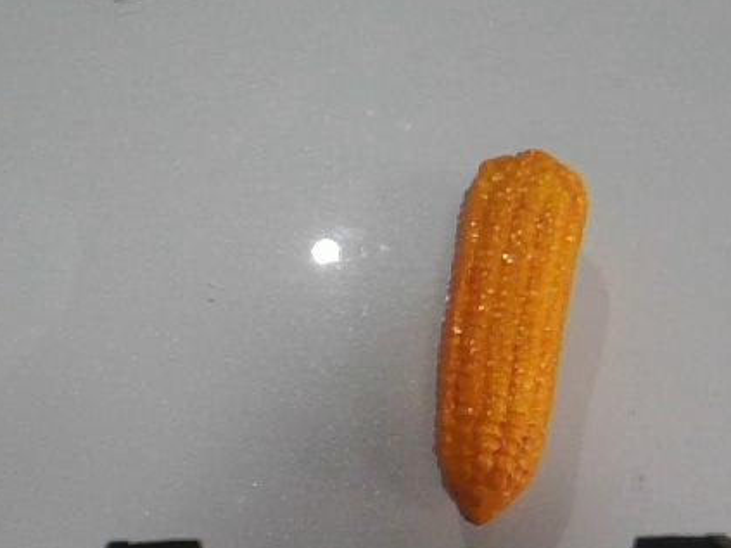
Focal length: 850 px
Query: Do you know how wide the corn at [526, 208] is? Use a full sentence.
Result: The true width of the corn at [526, 208] is 4.1 cm.
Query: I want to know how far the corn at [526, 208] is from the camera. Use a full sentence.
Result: Looking through the camera, the corn at [526, 208] is about 29.8 cm away.
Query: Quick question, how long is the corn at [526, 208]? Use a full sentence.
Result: At its longest, the corn at [526, 208] measures roughly 13.5 cm.
